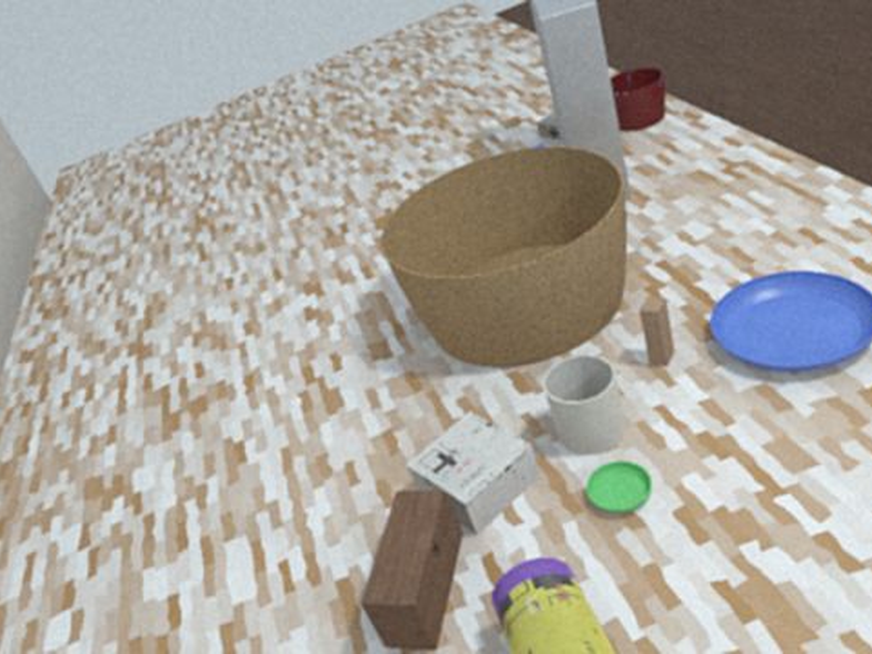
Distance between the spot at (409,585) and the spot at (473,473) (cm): 12.2
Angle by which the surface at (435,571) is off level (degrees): 89
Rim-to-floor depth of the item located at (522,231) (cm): 11.8
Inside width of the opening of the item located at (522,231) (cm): 24.6
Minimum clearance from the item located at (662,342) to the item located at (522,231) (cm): 5.3
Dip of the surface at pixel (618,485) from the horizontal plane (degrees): 0
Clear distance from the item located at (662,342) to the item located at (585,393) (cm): 6.5
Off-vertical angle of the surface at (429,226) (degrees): 7
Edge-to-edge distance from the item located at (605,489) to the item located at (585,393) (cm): 2.3
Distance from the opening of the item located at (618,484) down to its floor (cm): 0.8
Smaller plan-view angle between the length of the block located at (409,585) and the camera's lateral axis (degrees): 77
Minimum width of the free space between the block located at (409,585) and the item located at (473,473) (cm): 0.7
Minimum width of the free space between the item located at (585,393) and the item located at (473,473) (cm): 3.4
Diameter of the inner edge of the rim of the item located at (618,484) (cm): 4.8
